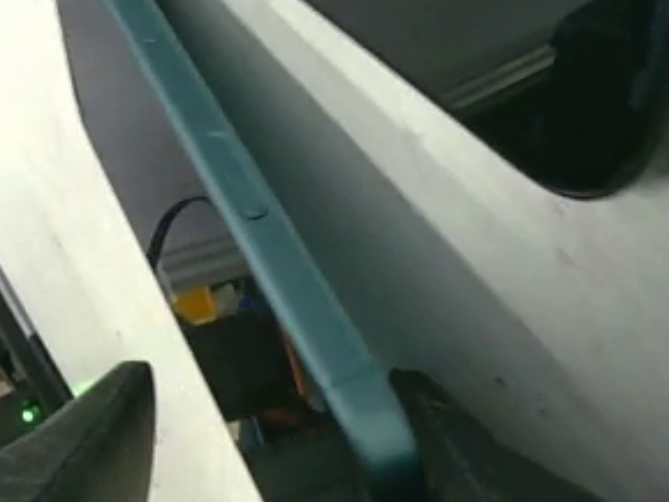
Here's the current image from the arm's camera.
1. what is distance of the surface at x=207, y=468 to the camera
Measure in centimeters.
29 centimetres
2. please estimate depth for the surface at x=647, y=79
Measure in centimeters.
8 centimetres
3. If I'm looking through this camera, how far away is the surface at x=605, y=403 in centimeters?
11 centimetres
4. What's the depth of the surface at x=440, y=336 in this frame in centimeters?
14 centimetres
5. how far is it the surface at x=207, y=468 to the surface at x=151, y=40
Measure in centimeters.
17 centimetres
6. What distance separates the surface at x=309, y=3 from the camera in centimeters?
13 centimetres
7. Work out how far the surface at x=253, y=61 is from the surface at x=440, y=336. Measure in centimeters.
6 centimetres
